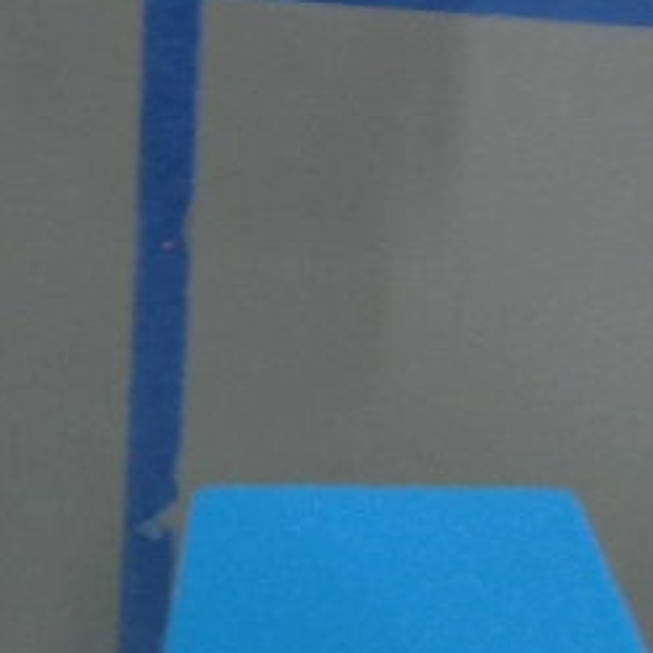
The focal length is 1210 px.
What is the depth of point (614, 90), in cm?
20.9
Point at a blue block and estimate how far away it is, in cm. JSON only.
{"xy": [369, 638], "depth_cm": 11.6}
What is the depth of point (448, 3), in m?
0.21
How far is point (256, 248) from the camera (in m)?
0.22
